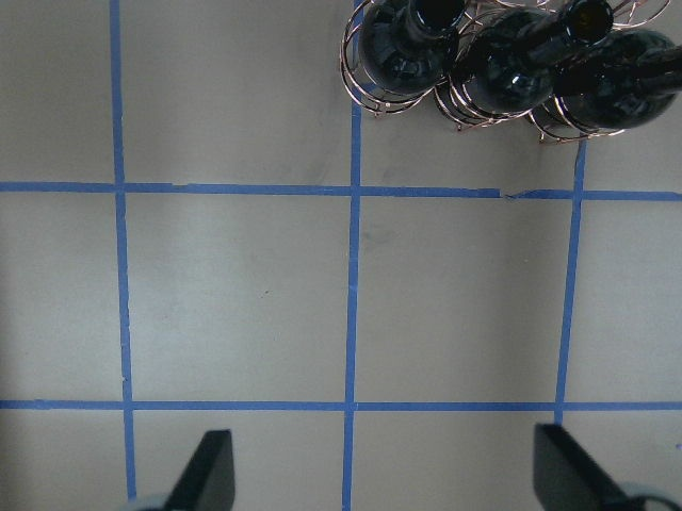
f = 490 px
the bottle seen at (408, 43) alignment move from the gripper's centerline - 3.0 centimetres to the right and 18.2 centimetres up.
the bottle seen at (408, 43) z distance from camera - 32.1 centimetres.
